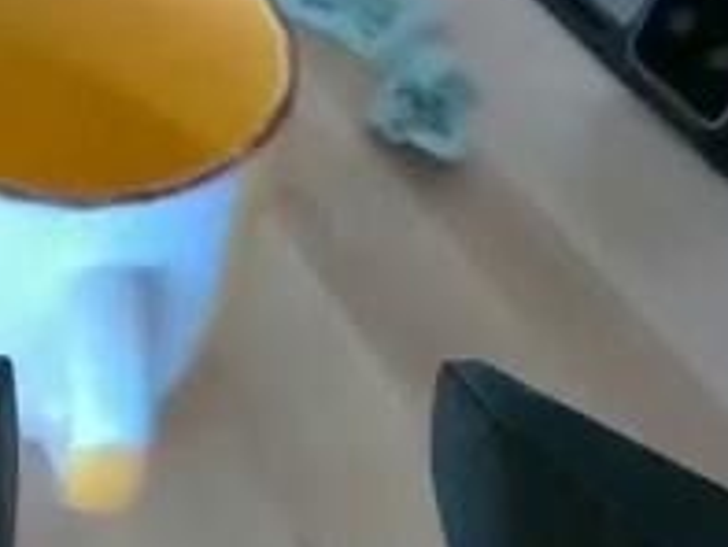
> hey which is further back, the point at column 75, row 271 or the point at column 559, row 94
The point at column 559, row 94.
> Going by depth from the camera, is the point at column 323, row 230 the nearer one relative to the point at column 46, row 286?
No.
> Is the separation between the point at column 249, row 142 and the camera under 10 centimetres?
No.
